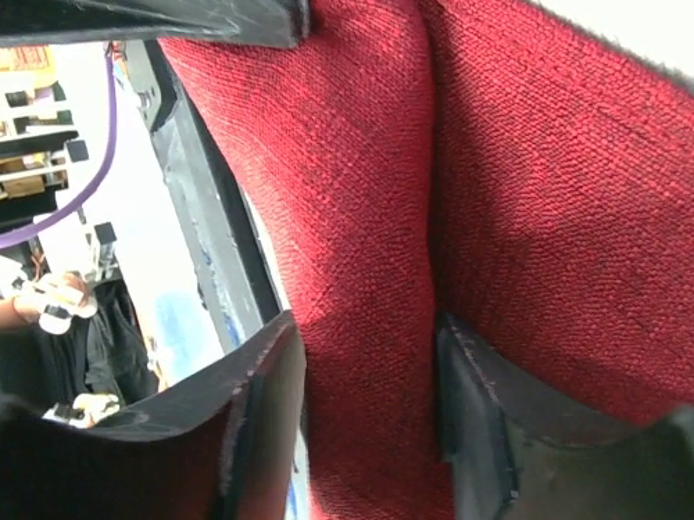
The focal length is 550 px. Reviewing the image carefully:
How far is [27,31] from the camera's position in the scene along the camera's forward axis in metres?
0.12

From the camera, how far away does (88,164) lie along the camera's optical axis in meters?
0.74

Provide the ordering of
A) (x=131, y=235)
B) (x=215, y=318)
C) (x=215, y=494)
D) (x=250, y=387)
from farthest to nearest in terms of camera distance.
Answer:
(x=131, y=235), (x=215, y=318), (x=250, y=387), (x=215, y=494)

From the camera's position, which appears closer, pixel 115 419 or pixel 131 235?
pixel 115 419

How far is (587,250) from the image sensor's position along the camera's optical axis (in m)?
0.10

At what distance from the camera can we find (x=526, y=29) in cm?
9.8

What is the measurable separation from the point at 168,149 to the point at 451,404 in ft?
0.97

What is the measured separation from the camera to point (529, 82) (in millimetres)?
101

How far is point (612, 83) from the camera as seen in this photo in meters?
0.09

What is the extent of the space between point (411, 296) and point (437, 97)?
44mm

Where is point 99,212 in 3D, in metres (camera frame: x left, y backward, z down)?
(0.325, -0.733, -0.062)

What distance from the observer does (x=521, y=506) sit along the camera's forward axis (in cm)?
6.0

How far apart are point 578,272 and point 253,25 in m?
0.08

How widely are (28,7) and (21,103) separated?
2.71 metres

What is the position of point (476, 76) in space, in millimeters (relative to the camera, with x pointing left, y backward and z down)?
(-27, -110, -38)

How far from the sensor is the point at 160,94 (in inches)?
12.54

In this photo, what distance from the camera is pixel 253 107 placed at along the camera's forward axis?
11.2 cm

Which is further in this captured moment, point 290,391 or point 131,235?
point 131,235

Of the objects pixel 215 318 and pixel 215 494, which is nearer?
pixel 215 494

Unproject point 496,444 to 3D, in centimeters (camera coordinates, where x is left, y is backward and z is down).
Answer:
(-2.0, -7.0, 2.4)

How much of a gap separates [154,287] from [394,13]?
559 mm

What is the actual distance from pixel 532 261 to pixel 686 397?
37 mm

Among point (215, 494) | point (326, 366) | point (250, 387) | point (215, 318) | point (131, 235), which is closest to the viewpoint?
point (215, 494)
